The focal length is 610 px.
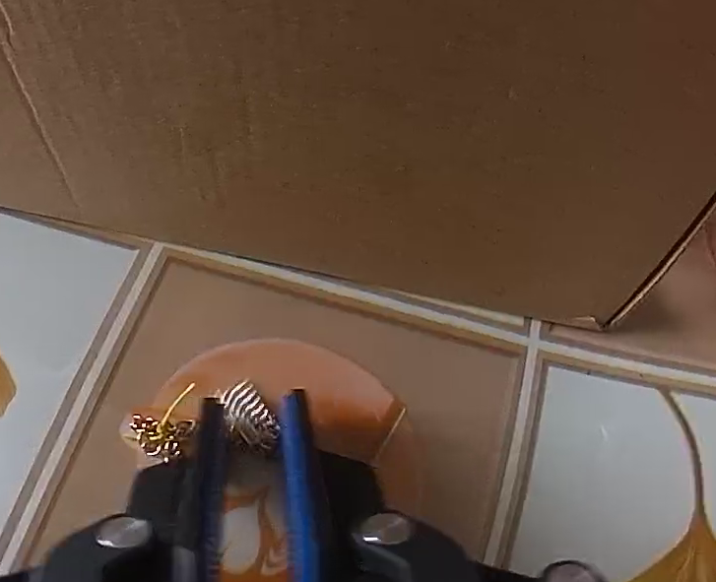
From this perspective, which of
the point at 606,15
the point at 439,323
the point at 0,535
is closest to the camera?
the point at 606,15

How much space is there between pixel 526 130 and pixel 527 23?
0.070 feet

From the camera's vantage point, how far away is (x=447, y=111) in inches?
3.74

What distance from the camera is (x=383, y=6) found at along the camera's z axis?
0.259 feet

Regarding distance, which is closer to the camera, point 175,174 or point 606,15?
point 606,15

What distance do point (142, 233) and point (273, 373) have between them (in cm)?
5.1

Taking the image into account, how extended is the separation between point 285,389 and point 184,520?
0.053 meters

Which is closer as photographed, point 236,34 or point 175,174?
point 236,34

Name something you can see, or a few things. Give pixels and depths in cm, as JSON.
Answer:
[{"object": "tiled tabletop", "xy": [599, 424], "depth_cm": 13.4}, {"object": "small silver ribbed pendant", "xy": [249, 406], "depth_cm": 13.1}, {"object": "cardboard box", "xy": [305, 61], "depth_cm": 9.1}]

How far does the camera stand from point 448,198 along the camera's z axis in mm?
115

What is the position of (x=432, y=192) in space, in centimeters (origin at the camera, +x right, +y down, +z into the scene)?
(1.4, -1.8, 11.3)

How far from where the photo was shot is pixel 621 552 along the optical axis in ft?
0.388

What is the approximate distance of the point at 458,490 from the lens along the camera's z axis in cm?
12.6

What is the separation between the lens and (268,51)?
90 millimetres

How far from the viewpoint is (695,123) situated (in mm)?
85

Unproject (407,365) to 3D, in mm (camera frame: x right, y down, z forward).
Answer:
(12, 17, 139)

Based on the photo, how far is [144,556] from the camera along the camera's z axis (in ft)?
0.241

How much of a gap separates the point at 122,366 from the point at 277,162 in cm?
6.1
